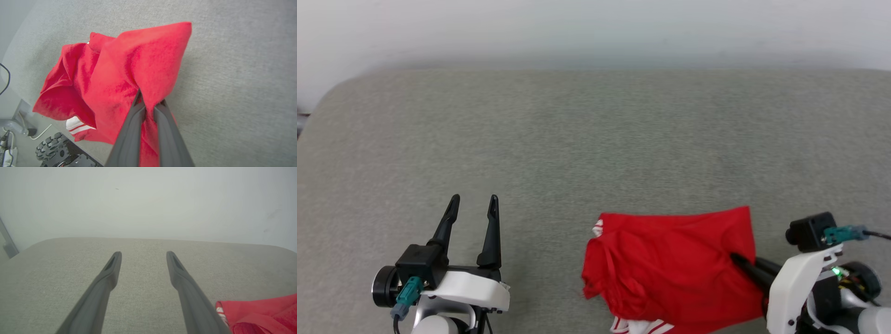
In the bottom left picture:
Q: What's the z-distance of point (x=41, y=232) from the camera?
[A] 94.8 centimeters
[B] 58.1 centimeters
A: B
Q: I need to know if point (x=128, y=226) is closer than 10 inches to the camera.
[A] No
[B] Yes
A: A
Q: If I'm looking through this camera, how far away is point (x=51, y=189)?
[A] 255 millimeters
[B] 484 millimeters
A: B
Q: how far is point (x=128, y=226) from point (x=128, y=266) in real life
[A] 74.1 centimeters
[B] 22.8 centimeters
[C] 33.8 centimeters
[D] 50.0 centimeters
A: C
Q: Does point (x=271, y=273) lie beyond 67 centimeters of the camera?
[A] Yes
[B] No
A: B
